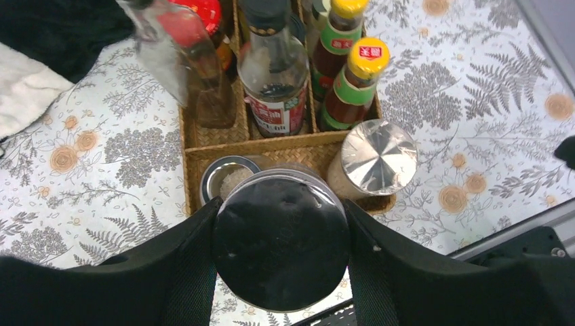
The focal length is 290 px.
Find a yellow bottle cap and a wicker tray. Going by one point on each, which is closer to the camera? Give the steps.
Yellow bottle cap: at (370, 56), depth ≈ 23.5 cm
Wicker tray: at (308, 149), depth ≈ 41.7 cm
Depths: 23.5 < 41.7
Closer to the camera: yellow bottle cap
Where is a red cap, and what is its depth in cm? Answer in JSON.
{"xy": [212, 16], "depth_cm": 30.3}
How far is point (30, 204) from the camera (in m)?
0.410
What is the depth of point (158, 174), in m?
0.415
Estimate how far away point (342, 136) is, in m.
0.373
